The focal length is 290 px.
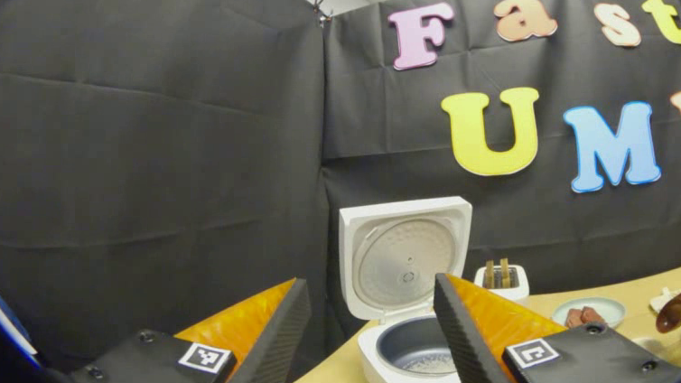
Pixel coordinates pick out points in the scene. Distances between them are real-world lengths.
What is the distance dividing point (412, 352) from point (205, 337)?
0.557 metres

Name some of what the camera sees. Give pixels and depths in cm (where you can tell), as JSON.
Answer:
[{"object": "open rice cooker", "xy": [418, 331], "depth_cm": 51.4}, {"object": "spoon", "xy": [676, 309]}]

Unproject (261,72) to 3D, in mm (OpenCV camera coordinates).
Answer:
(-304, -488, 958)

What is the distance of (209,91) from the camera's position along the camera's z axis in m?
0.777

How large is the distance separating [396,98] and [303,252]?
0.787 metres

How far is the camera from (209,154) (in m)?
0.794

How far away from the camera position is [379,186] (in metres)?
1.100

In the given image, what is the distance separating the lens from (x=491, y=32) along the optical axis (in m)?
0.832

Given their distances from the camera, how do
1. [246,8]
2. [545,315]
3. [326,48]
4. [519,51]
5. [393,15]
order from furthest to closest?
1. [326,48]
2. [393,15]
3. [246,8]
4. [519,51]
5. [545,315]

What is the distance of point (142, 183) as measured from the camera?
60.8 cm

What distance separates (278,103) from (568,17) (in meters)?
1.219

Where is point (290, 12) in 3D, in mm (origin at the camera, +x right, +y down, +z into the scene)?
(-255, -923, 1077)

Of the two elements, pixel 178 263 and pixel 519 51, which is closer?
pixel 178 263

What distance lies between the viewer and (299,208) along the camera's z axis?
44.16 inches

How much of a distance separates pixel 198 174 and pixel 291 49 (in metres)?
0.753

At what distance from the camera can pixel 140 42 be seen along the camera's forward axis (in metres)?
0.541

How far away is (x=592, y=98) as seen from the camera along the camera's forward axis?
631 mm

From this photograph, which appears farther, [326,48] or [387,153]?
[326,48]
